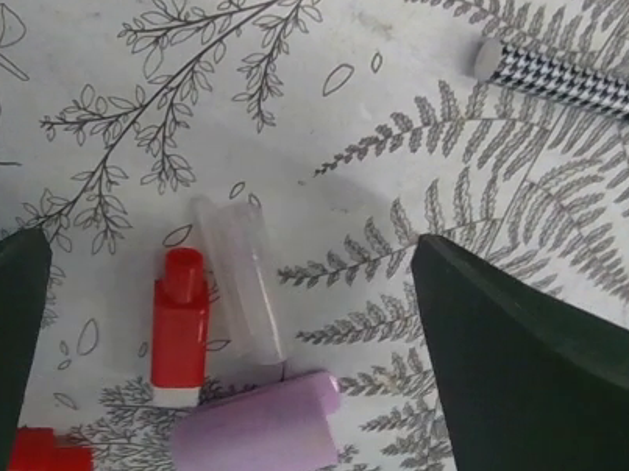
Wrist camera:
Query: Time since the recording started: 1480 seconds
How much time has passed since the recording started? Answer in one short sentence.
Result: 1480 seconds have passed since the recording started.
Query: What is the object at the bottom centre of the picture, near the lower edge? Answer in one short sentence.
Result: It is a light purple object with a smooth, rounded shape, partly cut off by the edge.
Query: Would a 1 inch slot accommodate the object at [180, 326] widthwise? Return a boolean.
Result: True
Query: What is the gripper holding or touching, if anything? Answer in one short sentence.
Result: The gripper doesn't appear to be holding anything, as its dark fingers are apart with nothing clasped between them.
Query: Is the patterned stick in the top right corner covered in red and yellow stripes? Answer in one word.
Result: No
